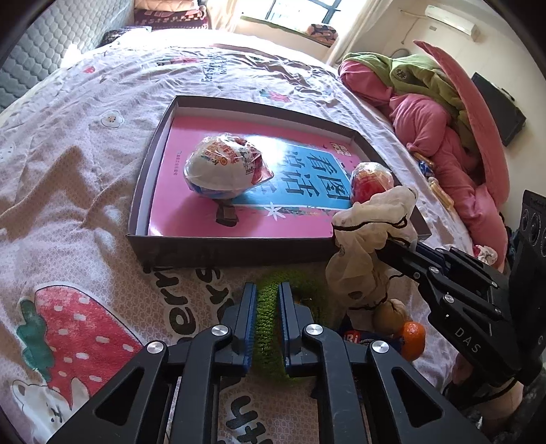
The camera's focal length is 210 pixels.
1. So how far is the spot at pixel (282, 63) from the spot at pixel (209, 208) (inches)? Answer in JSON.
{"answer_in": 29.5}
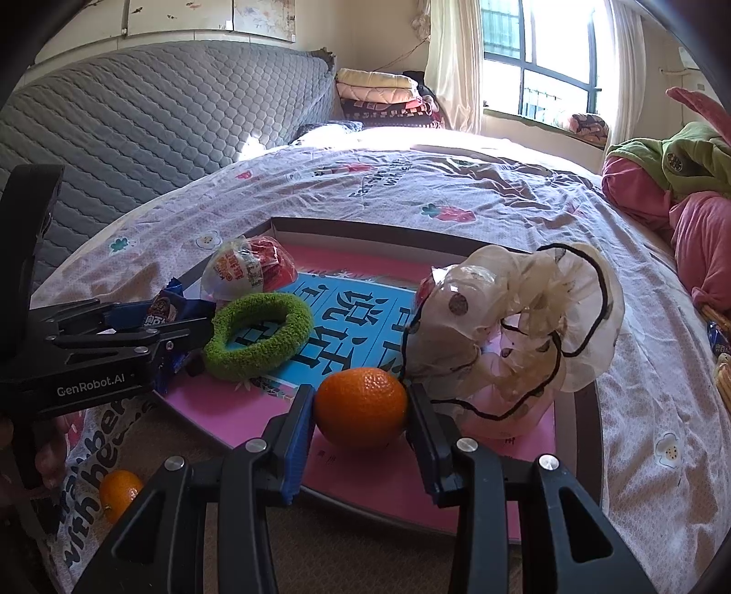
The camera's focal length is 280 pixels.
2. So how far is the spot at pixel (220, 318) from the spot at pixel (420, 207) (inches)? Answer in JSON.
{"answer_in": 11.9}
